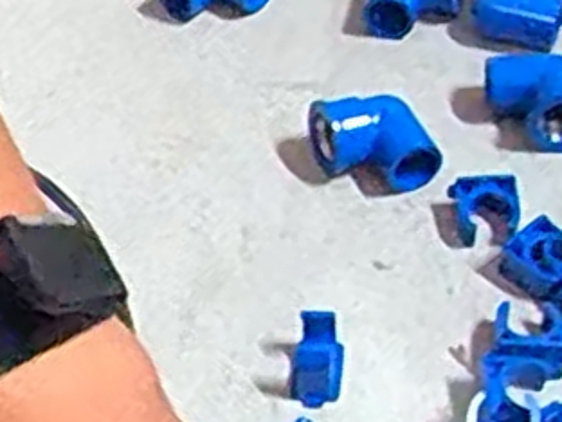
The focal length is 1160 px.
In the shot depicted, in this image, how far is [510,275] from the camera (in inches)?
18.11

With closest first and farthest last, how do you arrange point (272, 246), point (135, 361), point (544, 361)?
point (135, 361) → point (544, 361) → point (272, 246)

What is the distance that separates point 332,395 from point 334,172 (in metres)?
0.118

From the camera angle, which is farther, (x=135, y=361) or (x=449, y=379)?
(x=449, y=379)

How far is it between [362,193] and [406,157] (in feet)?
0.084

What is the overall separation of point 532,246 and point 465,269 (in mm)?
31

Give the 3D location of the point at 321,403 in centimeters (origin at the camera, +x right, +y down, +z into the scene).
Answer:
(1.5, 7.0, 43.0)

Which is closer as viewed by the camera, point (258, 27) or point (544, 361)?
point (544, 361)

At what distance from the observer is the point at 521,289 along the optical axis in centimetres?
45.6

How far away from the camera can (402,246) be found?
48.1cm

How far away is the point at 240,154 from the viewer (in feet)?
1.729

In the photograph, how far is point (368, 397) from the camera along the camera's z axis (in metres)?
0.430

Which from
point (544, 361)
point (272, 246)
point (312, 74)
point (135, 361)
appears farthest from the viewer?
point (312, 74)

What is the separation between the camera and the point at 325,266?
0.477 m

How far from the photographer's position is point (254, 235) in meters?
0.492

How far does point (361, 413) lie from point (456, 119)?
16.7 cm

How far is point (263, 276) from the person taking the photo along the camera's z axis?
0.477 meters

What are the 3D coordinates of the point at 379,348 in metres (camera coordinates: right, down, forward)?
(0.038, 0.053, 0.446)

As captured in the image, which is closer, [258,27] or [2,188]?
[2,188]

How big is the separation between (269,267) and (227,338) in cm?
3.6

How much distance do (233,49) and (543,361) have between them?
0.781 feet

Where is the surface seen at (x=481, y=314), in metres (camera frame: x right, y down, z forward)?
(0.079, 0.041, 0.452)

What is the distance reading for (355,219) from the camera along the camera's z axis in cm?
49.3
